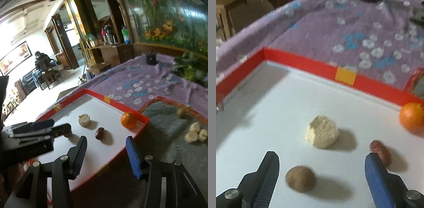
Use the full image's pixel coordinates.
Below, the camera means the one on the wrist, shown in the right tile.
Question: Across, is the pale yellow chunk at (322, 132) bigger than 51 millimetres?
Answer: no

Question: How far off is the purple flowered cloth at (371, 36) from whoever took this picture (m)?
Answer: 0.356 metres

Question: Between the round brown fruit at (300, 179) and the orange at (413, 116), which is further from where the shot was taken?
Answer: the orange

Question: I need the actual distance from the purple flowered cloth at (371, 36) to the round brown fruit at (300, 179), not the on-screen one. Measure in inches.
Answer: 12.2 inches

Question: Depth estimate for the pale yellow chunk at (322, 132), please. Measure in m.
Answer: 0.185 metres

